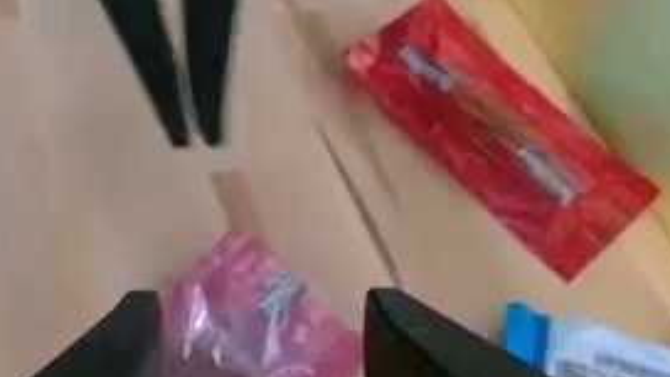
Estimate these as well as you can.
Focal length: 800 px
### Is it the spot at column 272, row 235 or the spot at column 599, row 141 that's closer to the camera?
spot at column 272, row 235

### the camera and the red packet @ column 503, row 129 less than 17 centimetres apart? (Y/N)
N.

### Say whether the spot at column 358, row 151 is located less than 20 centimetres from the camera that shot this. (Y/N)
N.

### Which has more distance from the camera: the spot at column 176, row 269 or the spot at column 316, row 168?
spot at column 316, row 168

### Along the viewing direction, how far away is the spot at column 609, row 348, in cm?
25.0

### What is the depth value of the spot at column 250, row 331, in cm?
23.0

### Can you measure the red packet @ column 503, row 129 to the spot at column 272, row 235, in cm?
9.5

